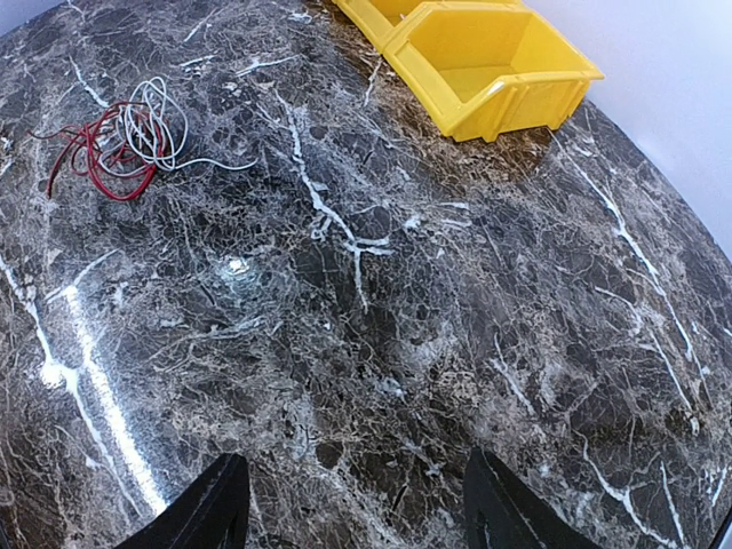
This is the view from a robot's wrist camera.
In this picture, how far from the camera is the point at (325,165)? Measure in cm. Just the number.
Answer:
30.0
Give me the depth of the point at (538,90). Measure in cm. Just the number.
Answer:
27.9
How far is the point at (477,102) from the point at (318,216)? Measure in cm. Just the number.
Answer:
15.0
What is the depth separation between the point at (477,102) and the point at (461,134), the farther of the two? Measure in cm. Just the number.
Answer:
4.5
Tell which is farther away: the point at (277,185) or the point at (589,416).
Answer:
point at (277,185)
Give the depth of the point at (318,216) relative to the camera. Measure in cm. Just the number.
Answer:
27.9
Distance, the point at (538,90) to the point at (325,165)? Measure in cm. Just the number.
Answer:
19.0
